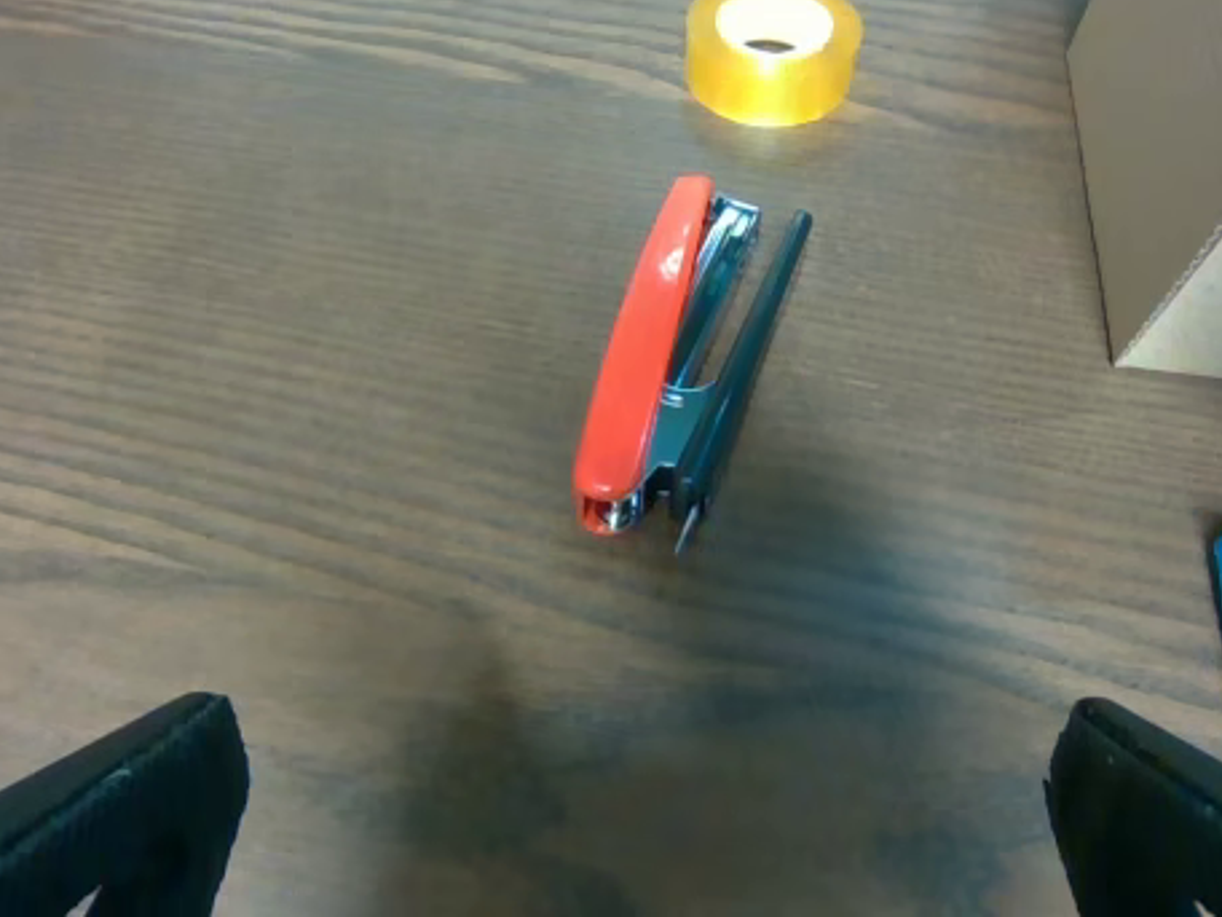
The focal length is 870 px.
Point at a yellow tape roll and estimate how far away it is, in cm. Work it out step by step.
Pixel: (775, 28)
Endpoints: (687, 50), (856, 50)
Span in the image = 856 - 687 = 169 px
Physical span: about 5.2 cm
Distance from the camera = focal length * physical span / span in the image = 870 * 5.2 / 169 = 26.8 cm
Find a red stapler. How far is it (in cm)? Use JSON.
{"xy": [663, 424], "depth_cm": 19.7}
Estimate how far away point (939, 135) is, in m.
0.274
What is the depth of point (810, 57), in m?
0.262
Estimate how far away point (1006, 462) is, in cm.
21.3
